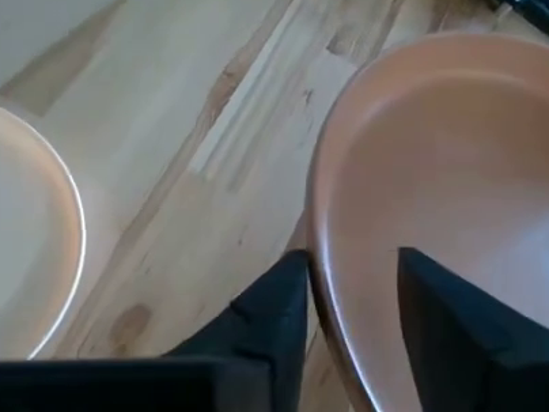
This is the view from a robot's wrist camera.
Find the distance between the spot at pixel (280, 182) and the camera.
0.329m
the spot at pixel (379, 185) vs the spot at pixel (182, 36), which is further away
the spot at pixel (182, 36)
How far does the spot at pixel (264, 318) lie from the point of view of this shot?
0.070m
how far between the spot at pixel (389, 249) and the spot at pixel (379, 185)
0.021m
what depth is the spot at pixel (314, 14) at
0.376m
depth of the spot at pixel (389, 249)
0.140m
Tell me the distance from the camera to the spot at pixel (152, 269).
0.292m
